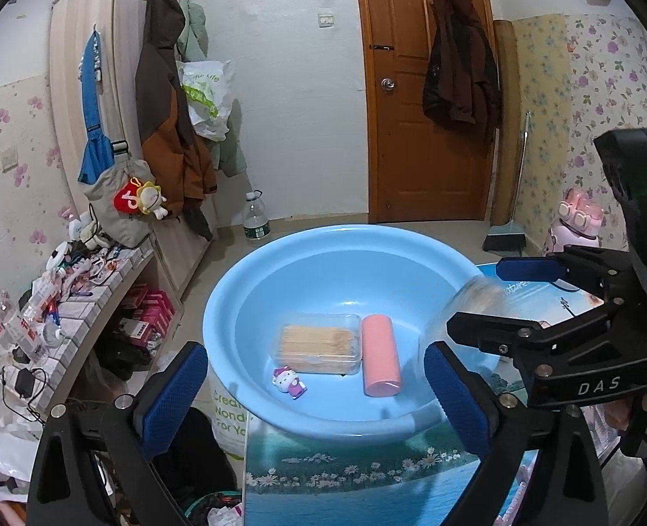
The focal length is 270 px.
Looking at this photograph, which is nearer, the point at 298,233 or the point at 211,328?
the point at 211,328

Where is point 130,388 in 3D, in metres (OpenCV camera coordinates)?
(-0.695, 0.453, 0.714)

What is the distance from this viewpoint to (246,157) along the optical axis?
146.5 cm

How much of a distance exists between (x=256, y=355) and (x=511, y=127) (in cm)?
179.7

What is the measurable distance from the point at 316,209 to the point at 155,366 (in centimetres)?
127.4

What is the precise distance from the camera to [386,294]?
1.058 feet

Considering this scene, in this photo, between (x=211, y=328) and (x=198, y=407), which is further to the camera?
(x=198, y=407)

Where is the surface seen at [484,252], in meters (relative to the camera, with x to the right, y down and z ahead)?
(0.955, -0.067, 1.401)

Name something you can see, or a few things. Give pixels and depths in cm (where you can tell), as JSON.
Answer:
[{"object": "pink cylinder", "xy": [380, 359], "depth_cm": 23.8}, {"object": "cluttered shelf", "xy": [75, 302]}, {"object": "light blue basin", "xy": [316, 250], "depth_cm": 32.5}, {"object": "water bottle", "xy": [255, 219]}]

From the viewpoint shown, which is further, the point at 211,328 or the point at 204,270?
the point at 204,270

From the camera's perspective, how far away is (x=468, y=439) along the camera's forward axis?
0.204 feet

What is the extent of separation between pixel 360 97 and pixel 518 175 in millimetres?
1065

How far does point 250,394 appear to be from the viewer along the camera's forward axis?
145 mm

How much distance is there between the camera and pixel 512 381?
8.58 inches

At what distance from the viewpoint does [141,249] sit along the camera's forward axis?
0.826 m

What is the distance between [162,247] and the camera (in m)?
0.978

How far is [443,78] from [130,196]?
151.4cm

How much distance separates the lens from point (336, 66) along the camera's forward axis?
3.920ft
